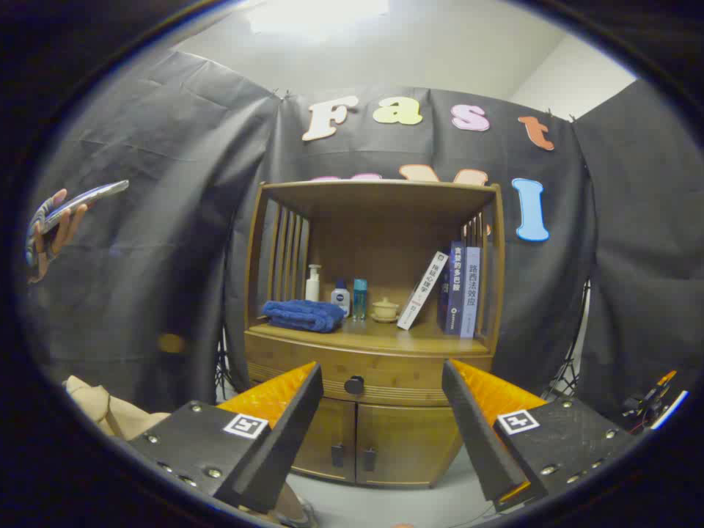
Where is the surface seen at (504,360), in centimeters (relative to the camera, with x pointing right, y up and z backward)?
(59.6, -44.4, -74.3)

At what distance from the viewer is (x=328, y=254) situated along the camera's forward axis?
2.792 feet

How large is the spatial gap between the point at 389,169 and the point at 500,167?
1.585 feet

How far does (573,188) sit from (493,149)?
1.495 feet

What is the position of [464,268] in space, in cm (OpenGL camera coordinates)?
(27.2, -1.0, -53.8)

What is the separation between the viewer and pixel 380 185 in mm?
496

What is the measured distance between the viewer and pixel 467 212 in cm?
58.6

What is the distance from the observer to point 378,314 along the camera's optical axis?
2.244 feet

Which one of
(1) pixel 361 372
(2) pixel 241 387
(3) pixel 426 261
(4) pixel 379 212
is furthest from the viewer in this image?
(2) pixel 241 387

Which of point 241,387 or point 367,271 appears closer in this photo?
point 367,271

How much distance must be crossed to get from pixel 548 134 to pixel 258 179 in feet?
4.918

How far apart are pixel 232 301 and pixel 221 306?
5.6cm

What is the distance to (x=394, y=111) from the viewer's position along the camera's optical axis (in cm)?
93.1

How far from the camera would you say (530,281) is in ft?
2.388

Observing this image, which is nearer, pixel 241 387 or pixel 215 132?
pixel 215 132

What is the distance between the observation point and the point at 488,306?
0.496 m

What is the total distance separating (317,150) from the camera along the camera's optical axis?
972mm

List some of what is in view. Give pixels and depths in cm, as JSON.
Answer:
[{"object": "small lidded cup", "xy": [385, 309], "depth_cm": 67.5}, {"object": "stand", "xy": [568, 374], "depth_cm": 71.6}, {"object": "white pump bottle", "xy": [312, 283], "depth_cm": 76.3}, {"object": "folded blue towel", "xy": [303, 314], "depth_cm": 53.6}, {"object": "wooden cabinet", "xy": [372, 345], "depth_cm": 46.1}, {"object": "dark round knob", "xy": [353, 384], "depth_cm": 39.5}]
